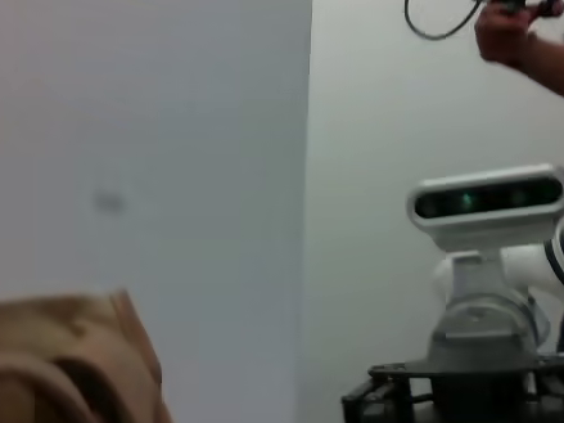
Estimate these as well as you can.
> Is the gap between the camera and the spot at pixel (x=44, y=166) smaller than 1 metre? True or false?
true
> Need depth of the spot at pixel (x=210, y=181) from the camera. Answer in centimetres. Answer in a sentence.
The spot at pixel (x=210, y=181) is at a depth of 82.2 centimetres.
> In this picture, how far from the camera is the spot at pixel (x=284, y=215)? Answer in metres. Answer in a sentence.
Seen from the camera, the spot at pixel (x=284, y=215) lies at a depth of 0.822 metres.
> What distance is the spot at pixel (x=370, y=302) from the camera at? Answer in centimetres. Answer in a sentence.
The z-distance from the camera to the spot at pixel (x=370, y=302) is 195.3 centimetres.
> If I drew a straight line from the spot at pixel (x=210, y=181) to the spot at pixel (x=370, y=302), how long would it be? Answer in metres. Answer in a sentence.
The 3D distance between the spot at pixel (x=210, y=181) and the spot at pixel (x=370, y=302) comes to 1.197 metres.
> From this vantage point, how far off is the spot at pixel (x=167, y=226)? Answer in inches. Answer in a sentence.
Along the camera's viewing axis, the spot at pixel (x=167, y=226) is 32.3 inches out.
